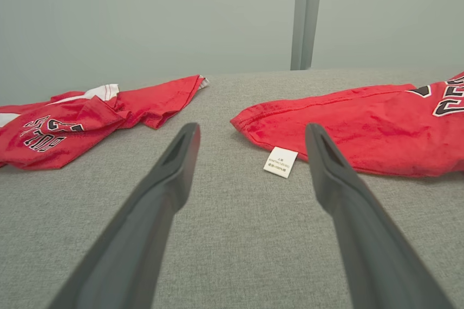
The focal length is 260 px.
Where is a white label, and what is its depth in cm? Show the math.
Position in the image: (281, 158)
Edge pixels: (275, 173), (285, 149)
Size in the image = √((285 − 275)² + (173 − 149)²) = 26 px
Real size ≈ 2.8 cm
Depth = focal length × real size ÷ size in the image = 260 × 2.8 ÷ 26 = 28.0 cm
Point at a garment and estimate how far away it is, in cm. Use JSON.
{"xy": [31, 137], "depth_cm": 28.2}
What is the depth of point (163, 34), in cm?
73.6
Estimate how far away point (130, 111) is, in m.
0.331
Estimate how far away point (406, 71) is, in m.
0.482
